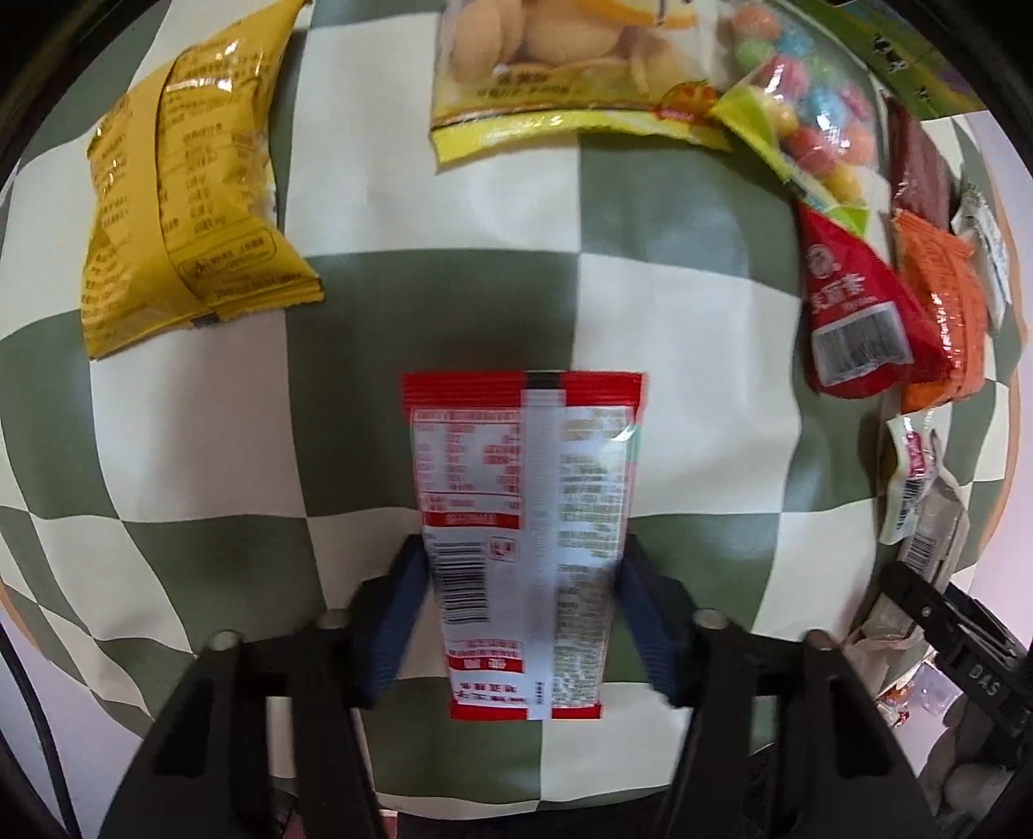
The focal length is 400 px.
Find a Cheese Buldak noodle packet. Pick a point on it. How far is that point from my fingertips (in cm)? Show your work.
Where the fingertips would meet: pixel (518, 537), depth ≈ 13.1 cm
Cheese Buldak noodle packet: pixel (521, 461), depth ≈ 9.6 cm
Forward = object depth - fingertip depth = 9.6 - 13.1 = -3.5 cm
Right of the fingertips ≈ 0.1 cm
Down from the fingertips ≈ -2.8 cm
Distance = √(forward² + right² + down²) = √((-3.5)² + 0.1² + (-2.8)²) = 4.5 cm
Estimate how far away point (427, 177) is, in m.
0.093
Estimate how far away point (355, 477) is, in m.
0.111
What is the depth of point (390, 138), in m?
0.088
